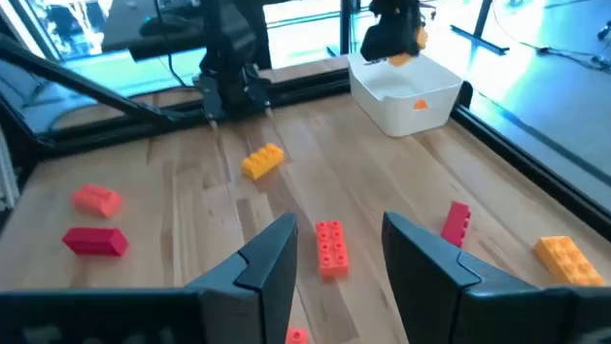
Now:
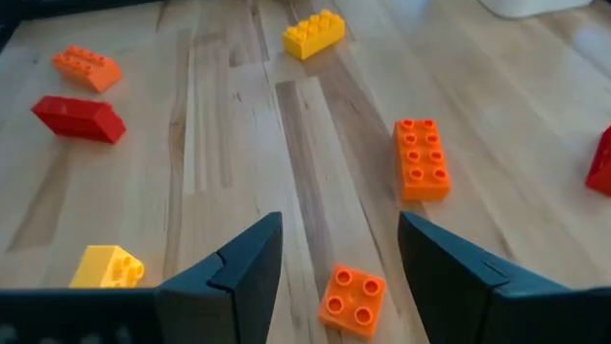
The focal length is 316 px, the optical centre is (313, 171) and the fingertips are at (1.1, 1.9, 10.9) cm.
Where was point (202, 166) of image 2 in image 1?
[186, 266]
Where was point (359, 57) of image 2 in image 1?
[294, 175]
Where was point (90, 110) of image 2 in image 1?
[106, 235]
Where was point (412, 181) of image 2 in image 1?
[324, 264]
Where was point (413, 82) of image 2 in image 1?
[330, 191]
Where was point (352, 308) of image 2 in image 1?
out of view
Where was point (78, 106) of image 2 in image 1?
[97, 233]
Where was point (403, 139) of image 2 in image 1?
[319, 236]
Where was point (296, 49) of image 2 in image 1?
[250, 173]
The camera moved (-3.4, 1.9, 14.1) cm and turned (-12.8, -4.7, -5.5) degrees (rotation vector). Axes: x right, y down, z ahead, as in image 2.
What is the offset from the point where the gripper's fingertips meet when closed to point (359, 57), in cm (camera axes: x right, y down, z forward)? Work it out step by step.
Same point in image 1: (294, 175)
Lens distortion: small
Without the rotation = (294, 175) rotated by (12.8, 4.7, 5.5) degrees = (323, 103)
Disparity in y = 103 - 57 = 46 px
Pixels from centre = 103 - 171 = -68 px
Depth = (focal length · move down - pixels from centre · move ahead) / disparity = (316 · 1.9 - (-68) · 14.1) / 46 = (600.4 - (-958.8)) / 46 = 1559.2 / 46 = 33.9 cm
Right of the camera = (x - centre x) · depth / focal length = (359 - 313) · 33.9 / 316 = 4.9 cm
Down from the camera = (y - centre y) · depth / focal length = (57 - 171) · 33.9 / 316 = -12.2 cm
From the fingertips = (right, down, depth) - fingertips = (4.9, -12.2, 33.9) - (1.1, 1.9, 10.9) = (3.8, -14.1, 23.0) cm
If I closed now, would that point be between the fingertips? no
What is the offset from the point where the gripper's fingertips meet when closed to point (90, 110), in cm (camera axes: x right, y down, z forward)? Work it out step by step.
Same point in image 1: (106, 235)
Lens distortion: small
Without the rotation = (106, 235) rotated by (12.8, 4.7, 5.5) degrees = (142, 145)
Disparity in x = 142 - 90 = 52 px
Pixels from centre = 142 - 313 = -171 px
Depth = (focal length · move right - pixels from centre · move ahead) / disparity = (316 · (-3.4) - (-171) · 14.1) / 52 = (-1074.4 - (-2411.1)) / 52 = 1336.7 / 52 = 25.7 cm
Right of the camera ≈ -18.4 cm
Down from the camera ≈ -5.0 cm
From the fingertips = (right, down, depth) - fingertips = (-18.4, -5.0, 25.7) - (1.1, 1.9, 10.9) = (-19.5, -6.9, 14.8) cm
If I closed now, would that point be between the fingertips? no
